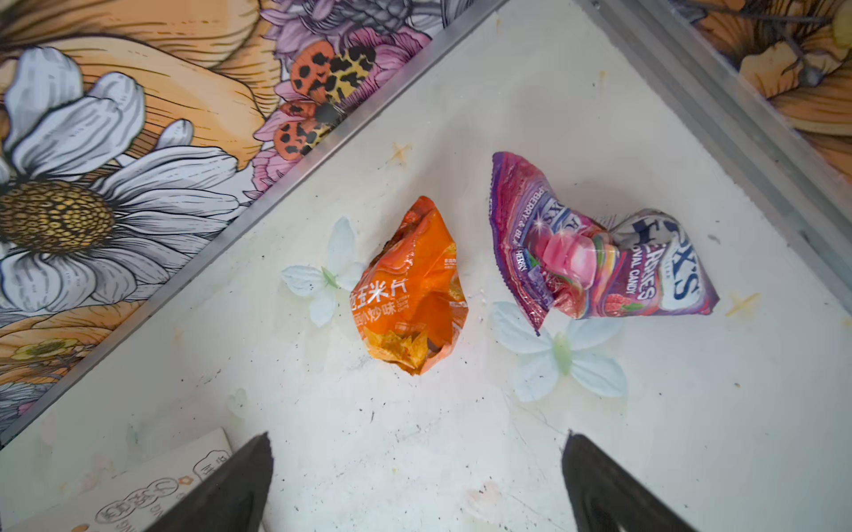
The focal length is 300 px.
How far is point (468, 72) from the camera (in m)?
0.30
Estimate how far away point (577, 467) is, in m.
0.08
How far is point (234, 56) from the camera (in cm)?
25.5
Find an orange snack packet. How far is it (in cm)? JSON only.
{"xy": [406, 298], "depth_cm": 22.9}
